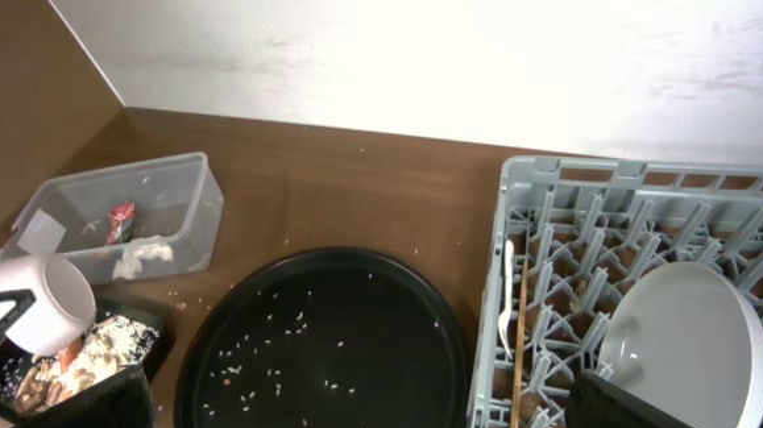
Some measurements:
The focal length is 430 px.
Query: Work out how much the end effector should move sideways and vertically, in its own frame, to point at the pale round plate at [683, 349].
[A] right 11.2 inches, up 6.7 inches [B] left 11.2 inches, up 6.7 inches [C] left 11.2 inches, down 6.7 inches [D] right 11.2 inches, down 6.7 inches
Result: D
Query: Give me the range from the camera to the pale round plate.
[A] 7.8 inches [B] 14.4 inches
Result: B
